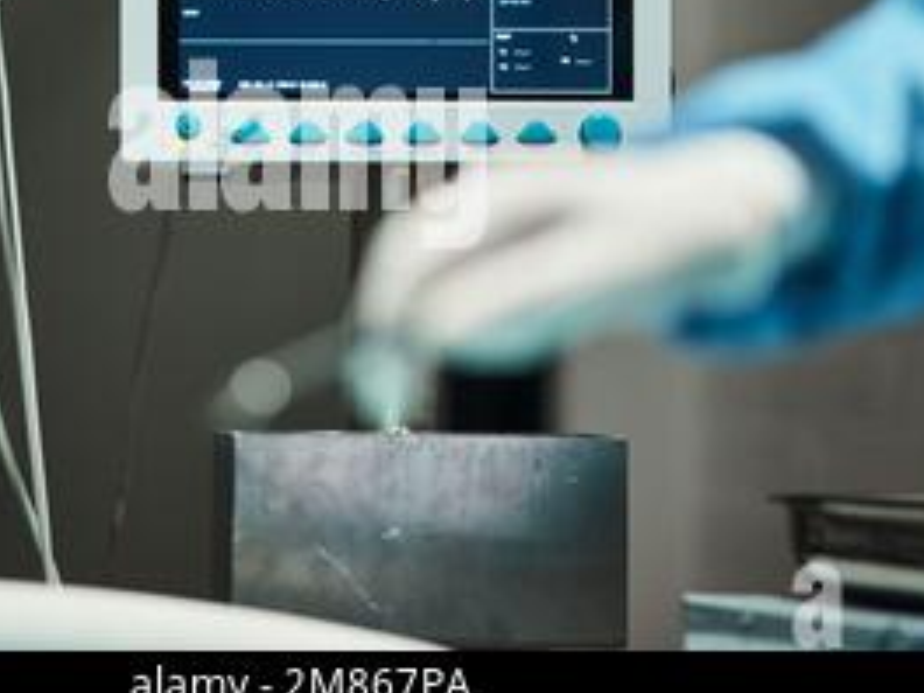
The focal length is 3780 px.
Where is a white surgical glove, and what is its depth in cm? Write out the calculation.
Location: (572, 260)
Edges: (358, 330), (813, 183)
Size in pixels = sqrt((813 - 358)^2 + (330 - 183)^2) = 478 px
Physical size ≈ 16.9 cm
Depth = focal length * physical size / size in pixels = 3780 * 16.9 / 478 = 133.6 cm
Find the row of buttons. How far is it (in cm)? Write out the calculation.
Location: (414, 134)
Edges: (176, 134), (621, 134)
Size in pixels = 621 - 176 = 445 px
Physical size ≈ 25.5 cm
Depth = focal length * physical size / size in pixels = 3780 * 25.5 / 445 = 216.6 cm
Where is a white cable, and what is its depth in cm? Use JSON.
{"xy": [12, 152], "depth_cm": 223.4}
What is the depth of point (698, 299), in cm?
135.1
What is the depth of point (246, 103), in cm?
215.4
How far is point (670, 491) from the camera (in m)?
2.105
